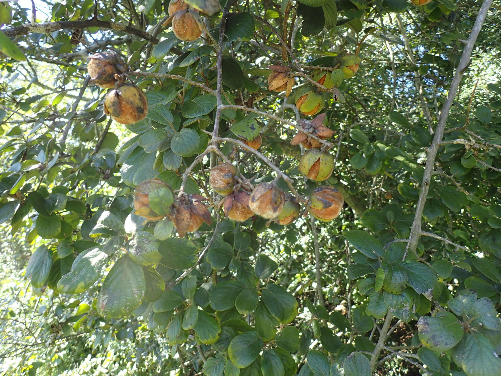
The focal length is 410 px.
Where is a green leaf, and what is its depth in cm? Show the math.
Position in the image: (121, 289)
Edge pixels: (108, 316), (134, 262)
Size in pixels = √((134 - 108)² + (316 - 262)²) = 60 px
Physical size ≈ 4.0 cm
Distance = focal length × physical size / size in pixels = 410 × 4.0 / 60 = 27.3 cm
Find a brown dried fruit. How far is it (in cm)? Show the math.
Position in the image: (144, 199)
Edge pixels: (143, 217), (152, 179)
Size in pixels = √((152 - 143)² + (217 - 179)²) = 39 px
Physical size ≈ 2.4 cm
Distance = focal length × physical size / size in pixels = 410 × 2.4 / 39 = 25.2 cm
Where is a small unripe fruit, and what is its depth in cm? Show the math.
Position in the image: (126, 104)
Edge pixels: (104, 101), (147, 106)
Size in pixels = √((147 - 104)² + (106 - 101)²) = 43 px
Physical size ≈ 2.8 cm
Distance = focal length × physical size / size in pixels = 410 × 2.8 / 43 = 26.7 cm
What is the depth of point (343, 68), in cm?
38.2
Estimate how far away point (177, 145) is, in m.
0.310
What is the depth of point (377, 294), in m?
0.339
